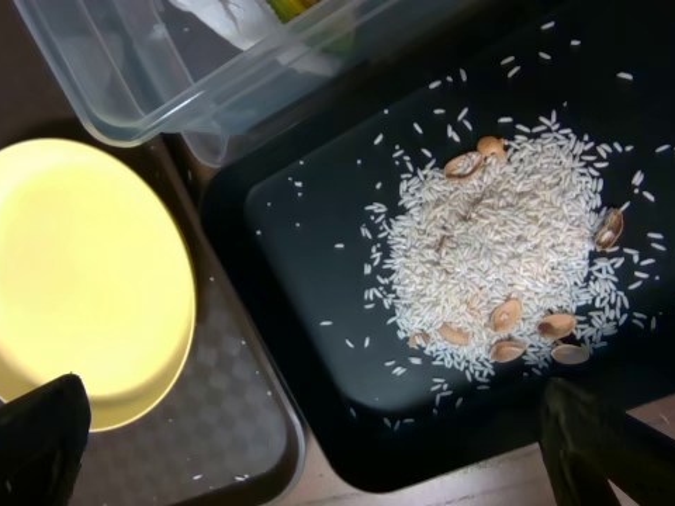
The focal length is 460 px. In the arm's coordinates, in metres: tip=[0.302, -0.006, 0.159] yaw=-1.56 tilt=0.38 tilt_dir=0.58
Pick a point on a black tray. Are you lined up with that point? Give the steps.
Black tray: at (650, 40)
Spot straight below the gripper: (371, 280)
Gap right in the image ~ 0.129 m
Gap up in the image ~ 0.121 m
Image right, in the arm's axes = (cos(yaw), sin(yaw)) = (cos(-1.56), sin(-1.56)) = (0.011, -1.000)
Image up, in the arm's axes = (-sin(yaw), cos(yaw)) = (1.000, 0.011)
Move = gap right * image right + gap up * image up = 0.129 * (0.011, -1.000) + 0.121 * (1.000, 0.011) = (0.122, -0.128) m
New position = tip + move = (0.302, -0.006) + (0.122, -0.128) = (0.424, -0.134) m
Length of the move = sqrt(0.122**2 + (-0.128)**2) = 0.177 m
Lined up (within 0.02 m)? 0.177 >= 0.02, so no
